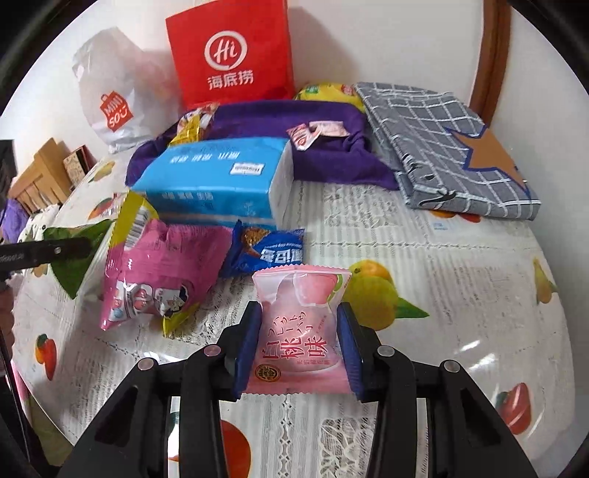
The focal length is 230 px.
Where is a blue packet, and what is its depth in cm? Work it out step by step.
Location: (256, 248)
Opposite edges: (229, 248), (302, 258)
Size in pixels = √((302 - 229)² + (258 - 248)²) = 74 px
Physical size ≈ 5.8 cm
Depth = focal length × physical size / size in pixels = 230 × 5.8 / 74 = 18.0 cm
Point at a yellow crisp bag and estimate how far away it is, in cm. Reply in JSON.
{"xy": [324, 92], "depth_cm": 35.8}
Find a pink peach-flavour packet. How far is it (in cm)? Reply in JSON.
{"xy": [297, 359], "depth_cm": 9.1}
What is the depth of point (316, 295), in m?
0.107
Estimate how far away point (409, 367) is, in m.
0.065
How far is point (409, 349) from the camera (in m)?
0.135
